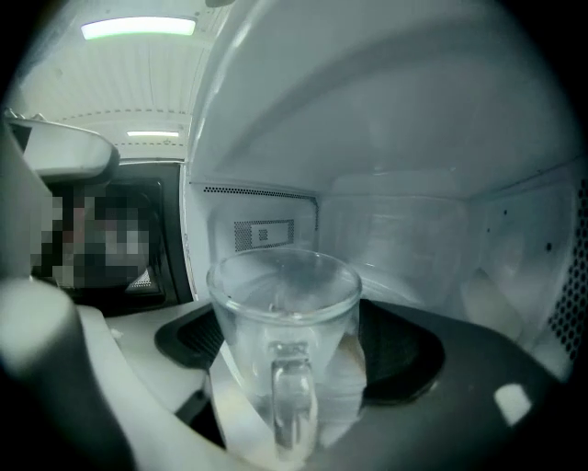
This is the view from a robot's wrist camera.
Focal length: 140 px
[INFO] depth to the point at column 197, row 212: 153 millimeters
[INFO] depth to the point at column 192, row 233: 154 millimeters
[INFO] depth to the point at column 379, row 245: 229 millimeters
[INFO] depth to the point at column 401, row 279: 197 millimeters
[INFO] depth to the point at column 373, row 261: 240 millimeters
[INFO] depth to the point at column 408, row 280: 187 millimeters
